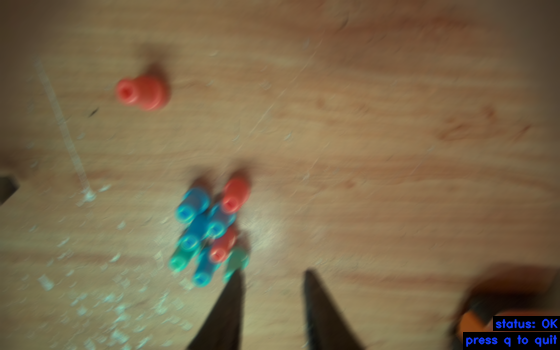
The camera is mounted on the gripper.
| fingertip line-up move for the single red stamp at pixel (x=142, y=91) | Left 10 centimetres, up 7 centimetres |
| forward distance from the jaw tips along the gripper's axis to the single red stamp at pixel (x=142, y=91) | 10 centimetres |
